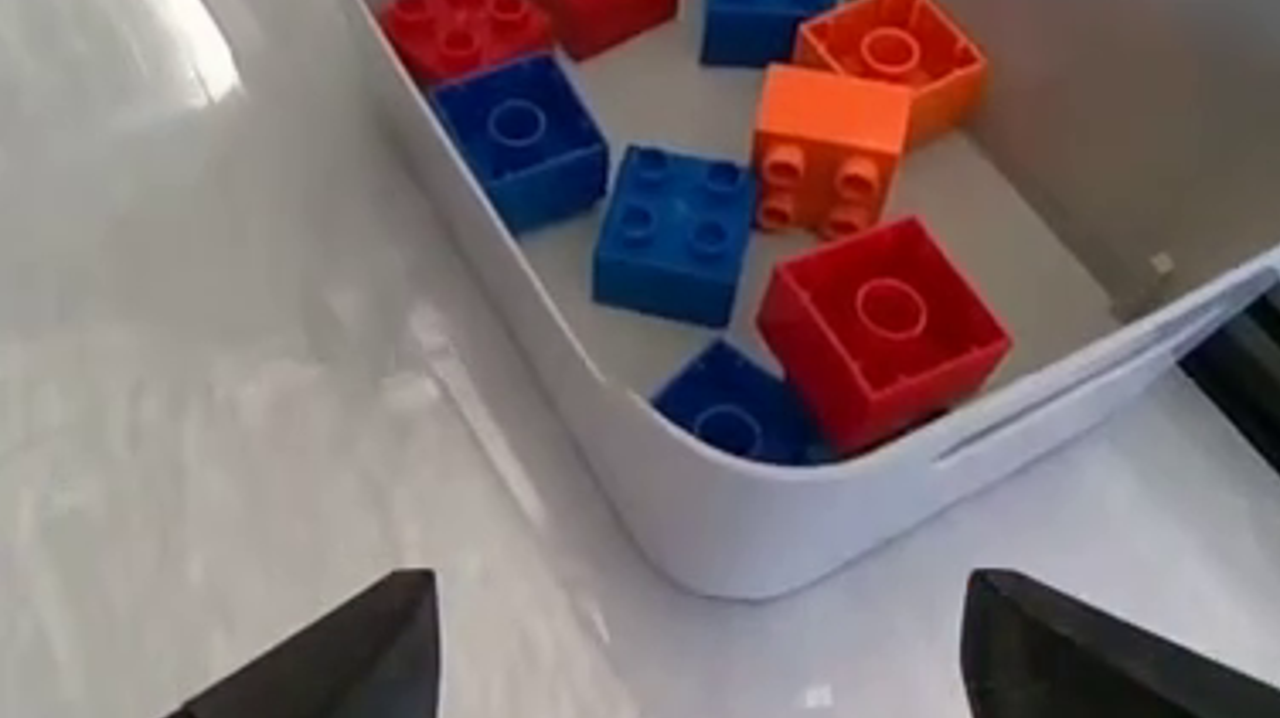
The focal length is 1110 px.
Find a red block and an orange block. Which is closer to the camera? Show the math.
Red block: pixel (883, 331), depth ≈ 19.4 cm
Orange block: pixel (832, 124), depth ≈ 23.6 cm
Depths: 19.4 < 23.6
Closer to the camera: red block
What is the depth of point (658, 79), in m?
0.283
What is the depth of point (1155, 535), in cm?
23.0
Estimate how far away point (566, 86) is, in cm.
25.0
